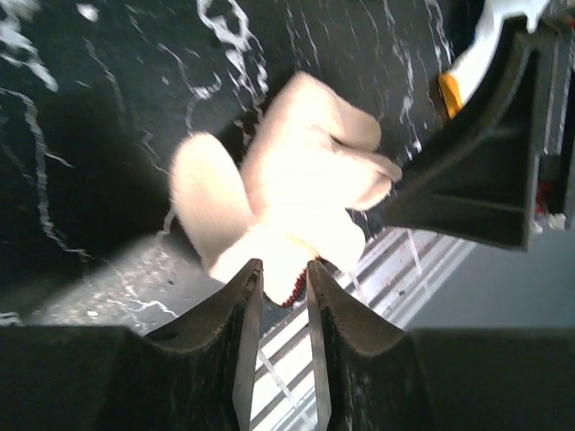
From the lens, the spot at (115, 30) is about 6.4 inches away.
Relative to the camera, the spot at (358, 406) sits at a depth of 2.1 inches.
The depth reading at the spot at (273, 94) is 8.5 inches.
